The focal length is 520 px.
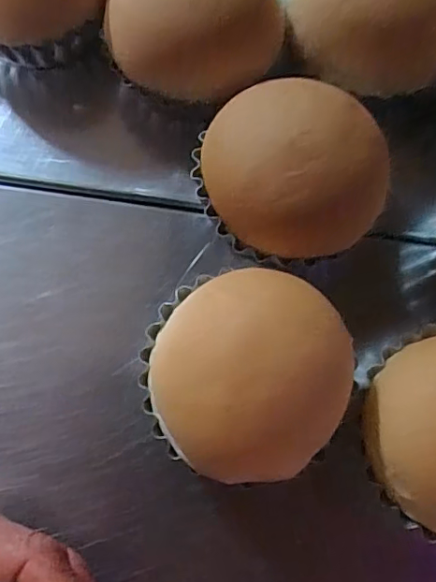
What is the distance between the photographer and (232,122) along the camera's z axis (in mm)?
253

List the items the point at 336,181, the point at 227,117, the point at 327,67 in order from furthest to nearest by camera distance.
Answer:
the point at 327,67 > the point at 227,117 > the point at 336,181

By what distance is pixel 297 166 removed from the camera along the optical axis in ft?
0.758

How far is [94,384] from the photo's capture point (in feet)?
0.884

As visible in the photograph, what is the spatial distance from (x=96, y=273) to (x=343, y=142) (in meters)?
0.144

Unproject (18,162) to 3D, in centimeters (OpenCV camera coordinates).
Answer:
(-11.2, -7.2, 29.6)

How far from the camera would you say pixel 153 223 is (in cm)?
29.3

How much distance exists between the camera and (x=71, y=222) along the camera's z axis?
29.3 cm

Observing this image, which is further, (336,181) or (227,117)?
(227,117)

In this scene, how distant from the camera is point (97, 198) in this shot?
29.4cm

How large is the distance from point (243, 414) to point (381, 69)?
0.680ft

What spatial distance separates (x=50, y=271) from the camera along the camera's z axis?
0.932 ft

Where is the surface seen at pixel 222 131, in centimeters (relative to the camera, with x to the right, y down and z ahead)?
(0.2, -7.8, 25.7)

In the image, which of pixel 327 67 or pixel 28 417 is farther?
pixel 327 67

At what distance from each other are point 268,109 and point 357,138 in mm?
43

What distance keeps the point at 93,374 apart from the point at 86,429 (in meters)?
0.028

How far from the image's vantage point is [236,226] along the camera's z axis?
0.251 metres

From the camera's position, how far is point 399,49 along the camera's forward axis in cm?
28.5

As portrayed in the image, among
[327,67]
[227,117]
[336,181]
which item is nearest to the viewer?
[336,181]

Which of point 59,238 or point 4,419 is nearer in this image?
point 4,419

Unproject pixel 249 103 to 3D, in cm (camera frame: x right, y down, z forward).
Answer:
(1.5, -8.9, 25.2)

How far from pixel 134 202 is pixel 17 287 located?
0.078 meters

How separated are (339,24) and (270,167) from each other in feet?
0.332
